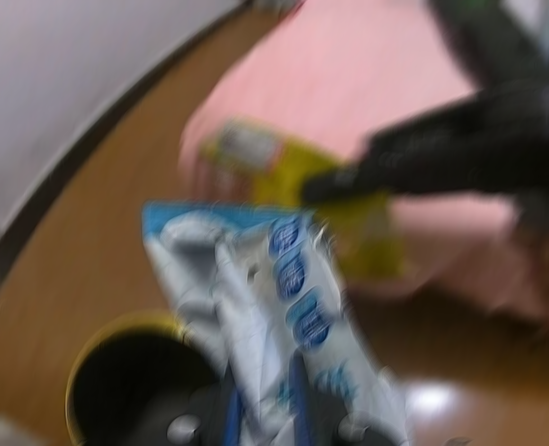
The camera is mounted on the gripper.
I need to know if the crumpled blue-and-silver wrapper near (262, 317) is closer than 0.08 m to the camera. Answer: No.
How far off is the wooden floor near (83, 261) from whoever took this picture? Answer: 0.788 m.
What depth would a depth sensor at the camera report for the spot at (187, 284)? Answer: 0.122 m.
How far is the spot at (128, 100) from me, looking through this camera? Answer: 1.154 m.
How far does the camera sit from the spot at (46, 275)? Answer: 0.747 m.
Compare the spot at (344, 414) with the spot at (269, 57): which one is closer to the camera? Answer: The spot at (344, 414).
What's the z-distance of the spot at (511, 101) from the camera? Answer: 0.090 m.
